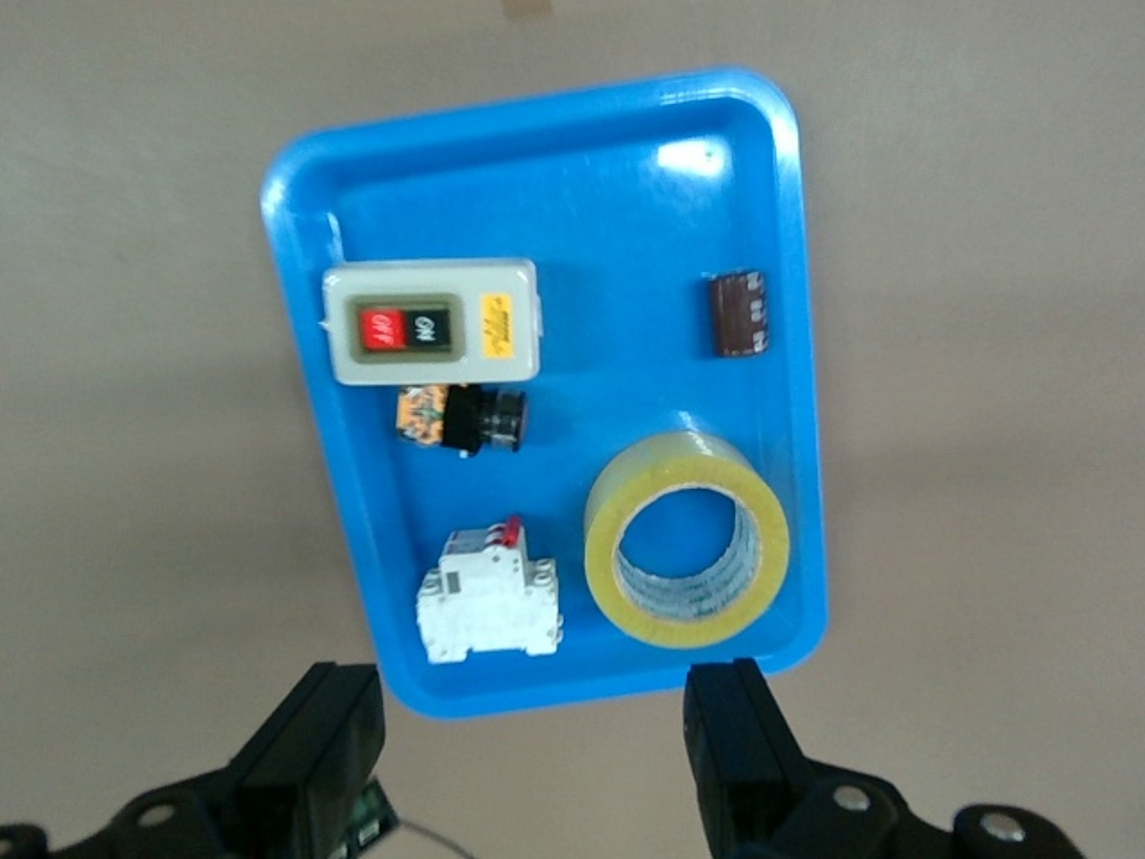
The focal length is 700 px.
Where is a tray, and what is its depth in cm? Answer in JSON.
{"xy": [537, 117], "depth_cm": 33.3}
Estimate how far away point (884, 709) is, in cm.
46.0
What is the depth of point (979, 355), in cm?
39.3
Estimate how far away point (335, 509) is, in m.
0.41
